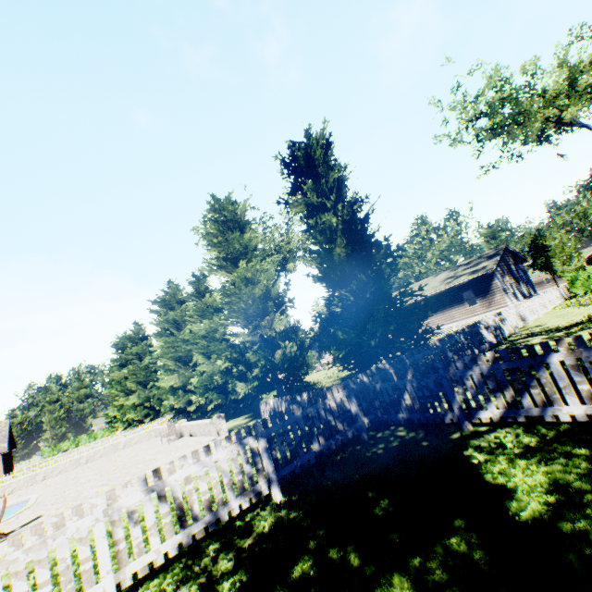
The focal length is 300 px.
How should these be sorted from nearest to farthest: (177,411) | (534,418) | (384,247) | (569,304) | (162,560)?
(162,560) < (534,418) < (384,247) < (569,304) < (177,411)

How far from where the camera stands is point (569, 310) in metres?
17.7

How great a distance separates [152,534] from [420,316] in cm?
1093

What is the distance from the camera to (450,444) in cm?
545

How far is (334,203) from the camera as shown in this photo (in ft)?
39.1

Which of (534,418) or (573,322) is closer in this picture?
(534,418)

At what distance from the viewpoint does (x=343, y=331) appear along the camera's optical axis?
11086mm

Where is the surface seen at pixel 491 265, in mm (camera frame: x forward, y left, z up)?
(25562, -16895, 2676)

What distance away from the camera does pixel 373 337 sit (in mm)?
10891

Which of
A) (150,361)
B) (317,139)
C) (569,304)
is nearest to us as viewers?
(317,139)

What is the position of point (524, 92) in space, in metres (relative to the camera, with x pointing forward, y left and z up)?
(19.88, -15.31, 13.63)

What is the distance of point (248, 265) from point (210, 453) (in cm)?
1268

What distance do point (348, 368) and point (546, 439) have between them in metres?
7.93

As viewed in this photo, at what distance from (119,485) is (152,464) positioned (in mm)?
1963

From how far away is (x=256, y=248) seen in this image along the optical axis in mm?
18500

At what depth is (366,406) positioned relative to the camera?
766cm

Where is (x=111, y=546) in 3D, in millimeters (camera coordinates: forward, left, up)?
(5902, 3680, -4989)

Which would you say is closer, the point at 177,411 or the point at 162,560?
the point at 162,560

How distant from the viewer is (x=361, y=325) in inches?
456

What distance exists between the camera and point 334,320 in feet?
39.7

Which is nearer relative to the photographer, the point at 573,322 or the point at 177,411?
the point at 573,322

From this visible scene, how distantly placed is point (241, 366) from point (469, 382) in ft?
38.3

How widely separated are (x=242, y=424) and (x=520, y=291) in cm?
2838
